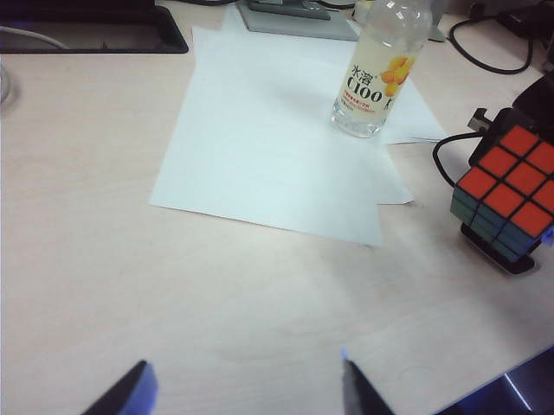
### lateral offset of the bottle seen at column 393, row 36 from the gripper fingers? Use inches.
The TCP must translate sideways to align with the bottle seen at column 393, row 36, by 4.3 in to the right.

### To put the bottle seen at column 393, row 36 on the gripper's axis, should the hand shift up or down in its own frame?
For pointing at the bottle seen at column 393, row 36, the required vertical shift in the tool frame is up.

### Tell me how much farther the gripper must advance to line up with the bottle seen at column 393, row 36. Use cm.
The approach depth from the fingertips to the bottle seen at column 393, row 36 is about 34.5 cm.

